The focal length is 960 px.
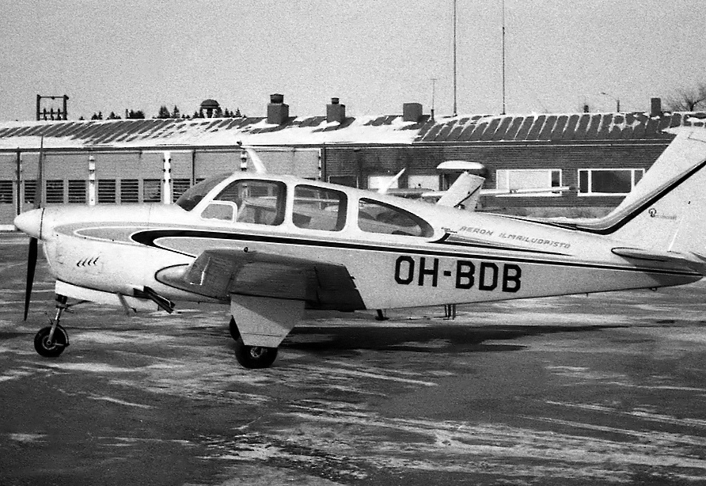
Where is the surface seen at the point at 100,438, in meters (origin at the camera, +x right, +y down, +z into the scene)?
(-1.76, 1.37, 6.73)

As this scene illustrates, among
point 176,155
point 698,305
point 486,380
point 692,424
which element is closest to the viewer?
point 692,424

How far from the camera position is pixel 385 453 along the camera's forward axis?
636 cm

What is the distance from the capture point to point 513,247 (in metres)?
10.5

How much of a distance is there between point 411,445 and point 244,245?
391cm

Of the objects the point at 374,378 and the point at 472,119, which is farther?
the point at 472,119

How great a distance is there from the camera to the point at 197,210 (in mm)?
10025

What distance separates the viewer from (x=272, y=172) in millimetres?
38854

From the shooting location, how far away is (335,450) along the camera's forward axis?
6.46 meters

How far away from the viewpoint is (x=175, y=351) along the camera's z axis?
1058cm

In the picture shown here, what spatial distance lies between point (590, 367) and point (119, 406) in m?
4.63

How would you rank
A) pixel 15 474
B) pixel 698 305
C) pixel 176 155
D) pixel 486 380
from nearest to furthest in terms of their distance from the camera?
1. pixel 15 474
2. pixel 486 380
3. pixel 698 305
4. pixel 176 155

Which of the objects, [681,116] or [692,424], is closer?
[692,424]

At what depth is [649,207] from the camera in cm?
1072

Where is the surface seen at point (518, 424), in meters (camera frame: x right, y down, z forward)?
(1.24, 1.36, 7.22)

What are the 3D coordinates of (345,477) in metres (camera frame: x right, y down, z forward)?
(-0.05, 1.41, 5.80)

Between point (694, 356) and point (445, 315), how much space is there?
4582mm

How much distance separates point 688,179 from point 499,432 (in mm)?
5036

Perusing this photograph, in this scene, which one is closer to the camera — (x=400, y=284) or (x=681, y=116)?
(x=400, y=284)

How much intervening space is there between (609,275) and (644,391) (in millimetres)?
2436

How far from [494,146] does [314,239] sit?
32.6 meters

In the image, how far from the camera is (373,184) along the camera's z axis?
41.5 meters

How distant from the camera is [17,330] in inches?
474
